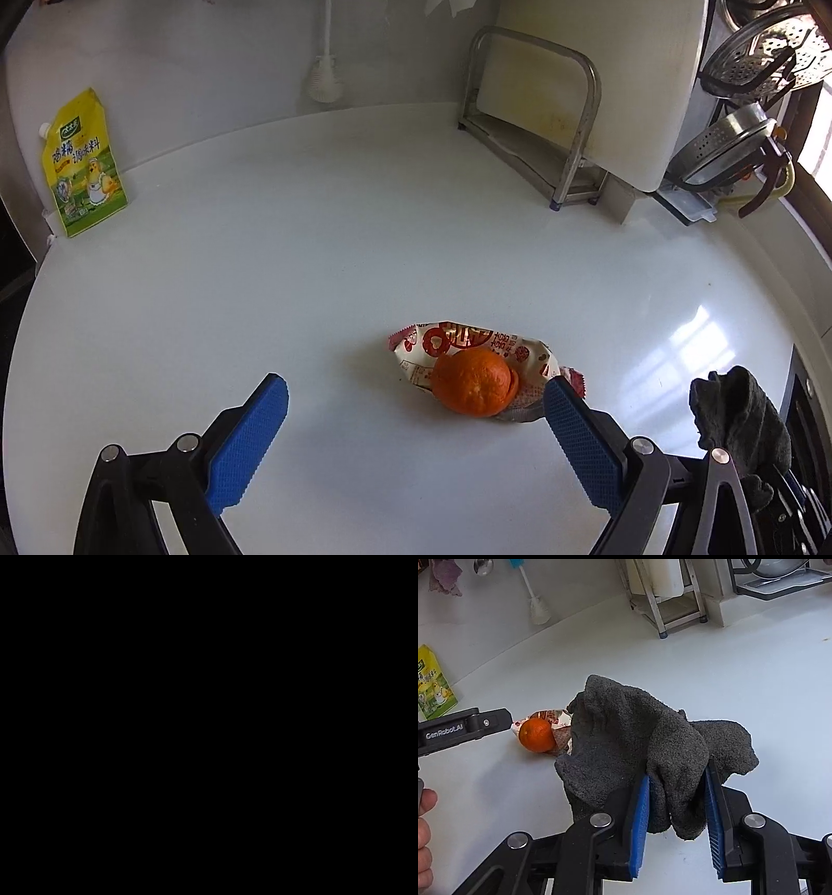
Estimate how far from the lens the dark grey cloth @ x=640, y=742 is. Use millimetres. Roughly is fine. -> Along the camera's viewing axis, the dark grey cloth @ x=640, y=742 is 139 mm out.
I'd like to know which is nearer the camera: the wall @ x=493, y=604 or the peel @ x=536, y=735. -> Looking at the wall @ x=493, y=604 and the peel @ x=536, y=735, the camera sits closer to the peel.
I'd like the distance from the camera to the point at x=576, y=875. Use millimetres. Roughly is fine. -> In this image, the depth of the point at x=576, y=875 is roughly 60 mm.
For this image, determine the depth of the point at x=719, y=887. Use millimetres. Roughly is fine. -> The camera is separated from the point at x=719, y=887 by 135 mm.
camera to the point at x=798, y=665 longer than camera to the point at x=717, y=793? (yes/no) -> Yes
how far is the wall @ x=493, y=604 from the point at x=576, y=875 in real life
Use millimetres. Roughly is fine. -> The actual distance between the point at x=576, y=875 and the wall @ x=493, y=604 is close to 606 mm.
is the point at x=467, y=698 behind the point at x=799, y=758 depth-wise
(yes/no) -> Yes
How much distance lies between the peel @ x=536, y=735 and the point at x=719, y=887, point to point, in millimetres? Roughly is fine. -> The Euclidean distance from the peel @ x=536, y=735 to the point at x=719, y=887 measures 216 mm.
